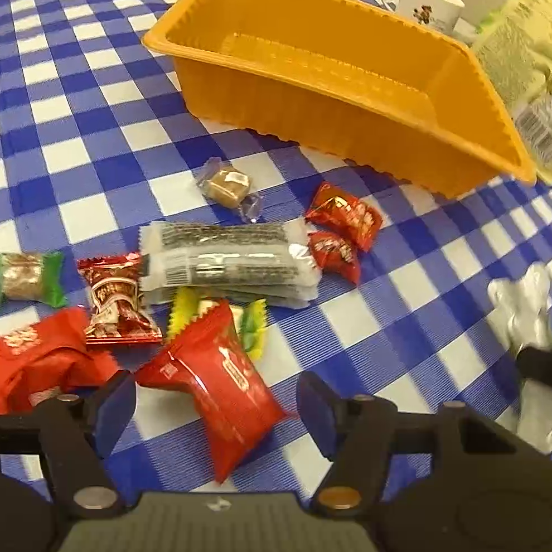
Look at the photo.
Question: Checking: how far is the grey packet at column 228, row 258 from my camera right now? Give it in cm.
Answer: Close to 19.9 cm.

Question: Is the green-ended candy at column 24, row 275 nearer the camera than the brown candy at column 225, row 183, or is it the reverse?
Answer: The green-ended candy, it seems.

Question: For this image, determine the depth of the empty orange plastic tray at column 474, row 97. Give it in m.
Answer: Estimated at 0.292 m.

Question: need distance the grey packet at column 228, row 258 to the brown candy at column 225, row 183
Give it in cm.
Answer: About 5.9 cm.

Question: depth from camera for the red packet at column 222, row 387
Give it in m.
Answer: It's 0.151 m away.

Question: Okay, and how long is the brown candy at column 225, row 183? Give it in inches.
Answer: 1.6 in, roughly.

